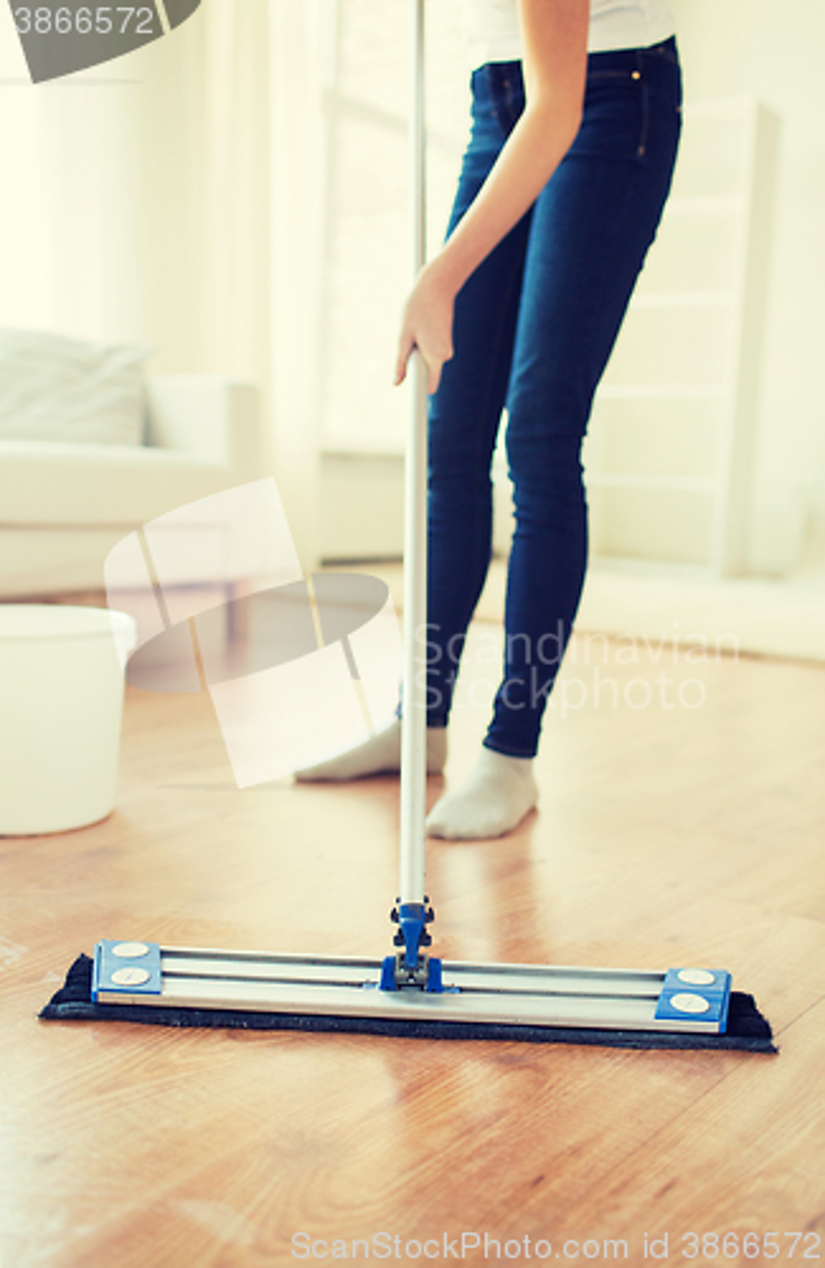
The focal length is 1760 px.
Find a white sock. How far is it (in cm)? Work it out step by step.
Pixel: (379, 756)
Opposite edges: (295, 774), (445, 741)
Size in the image = √((445 − 295)² + (774 − 741)²) = 154 px
True size ≈ 19.8 cm
Depth = focal length × true size ÷ size in the image = 1760 × 19.8 ÷ 154 = 226.3 cm
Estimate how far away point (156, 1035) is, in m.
1.486
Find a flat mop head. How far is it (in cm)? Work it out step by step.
Pixel: (407, 1008)
Opposite edges: (67, 982), (767, 1023)
Size in the image = √((767 − 67)² + (1023 − 982)²) = 701 px
True size ≈ 60.1 cm
Depth = focal length × true size ÷ size in the image = 1760 × 60.1 ÷ 701 = 150.9 cm
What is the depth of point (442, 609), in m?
2.148
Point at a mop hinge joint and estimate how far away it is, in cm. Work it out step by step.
Pixel: (412, 952)
Opposite edges: (409, 985), (412, 904)
Size in the image = √((412 − 409)² + (985 − 904)²) = 81 px
True size ≈ 7.0 cm
Depth = focal length × true size ÷ size in the image = 1760 × 7.0 ÷ 81 = 152.1 cm
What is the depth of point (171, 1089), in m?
1.406
